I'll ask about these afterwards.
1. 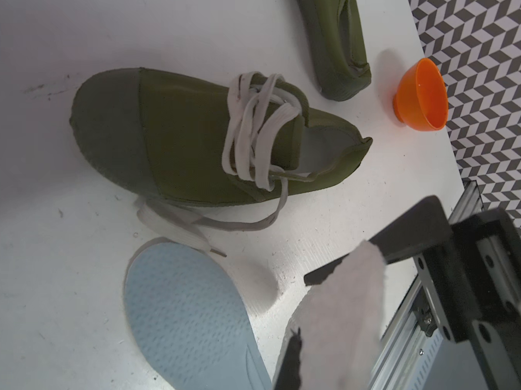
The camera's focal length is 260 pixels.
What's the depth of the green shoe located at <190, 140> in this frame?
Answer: About 18 centimeters
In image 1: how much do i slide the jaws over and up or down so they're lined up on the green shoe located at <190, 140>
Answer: Left 7 centimeters / up 4 centimeters
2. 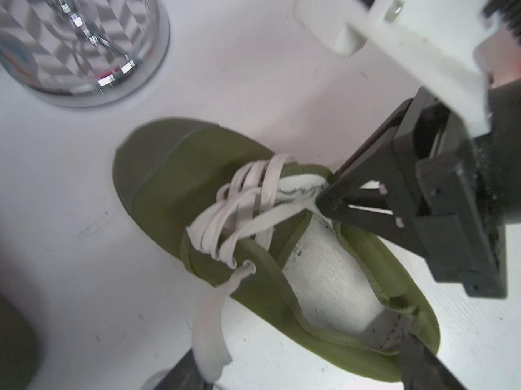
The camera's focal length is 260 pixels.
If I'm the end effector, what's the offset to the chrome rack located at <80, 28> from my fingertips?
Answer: Left 19 centimeters / up 11 centimeters / forward 21 centimeters
